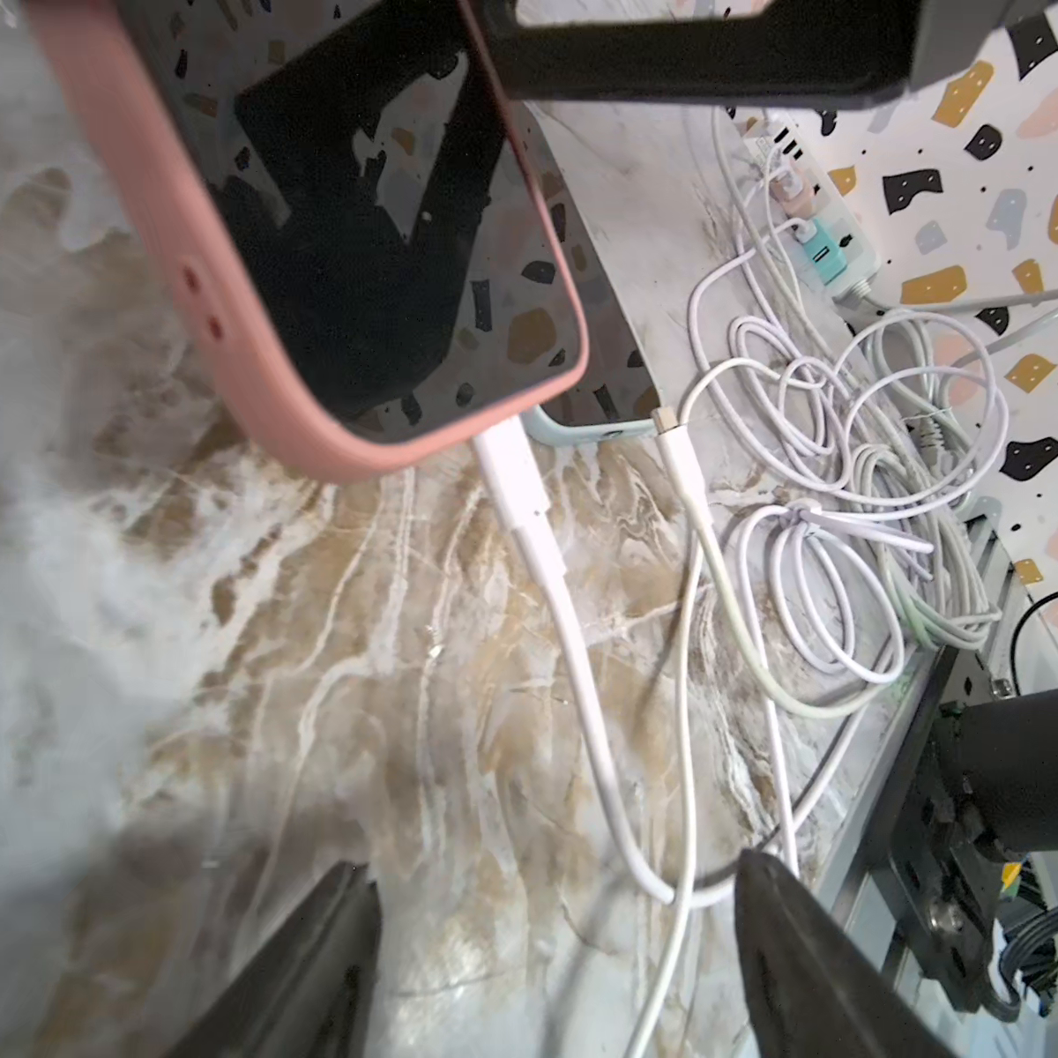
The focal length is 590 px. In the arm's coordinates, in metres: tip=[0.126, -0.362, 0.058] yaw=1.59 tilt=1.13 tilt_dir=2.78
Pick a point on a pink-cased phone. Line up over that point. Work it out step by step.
Pink-cased phone: at (112, 97)
Where the gripper would land: (426, 894)
Error right in the picture: about -0.081 m
Error up in the picture: about 0.054 m
Picture right, in the arm's axes = (cos(yaw), sin(yaw)) = (cos(1.59), sin(1.59)) = (-0.019, 1.000)
Picture up, in the arm's axes = (-sin(yaw), cos(yaw)) = (-1.000, -0.019)
Move = error right * picture right + error up * picture up = -0.081 * (-0.019, 1.000) + 0.054 * (-1.000, -0.019) = (-0.052, -0.082) m
New position = tip + move = (0.126, -0.362) + (-0.052, -0.082) = (0.074, -0.444) m
Length of the move = sqrt((-0.052)^2 + (-0.082)^2) = 0.097 m
Lined up to begin with (within 0.02 m)? 0.097 >= 0.02, so no
